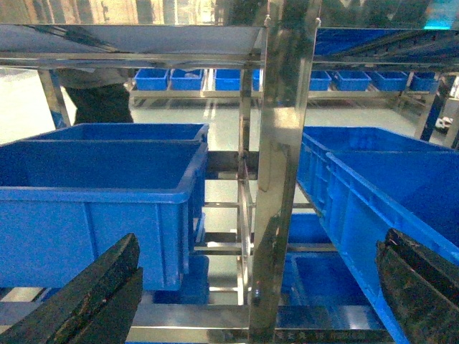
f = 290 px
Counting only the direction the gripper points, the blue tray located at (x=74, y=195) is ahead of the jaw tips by 24.4 centimetres.
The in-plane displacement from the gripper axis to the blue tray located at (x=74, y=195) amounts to 22.0 centimetres to the left and 14.2 centimetres down.
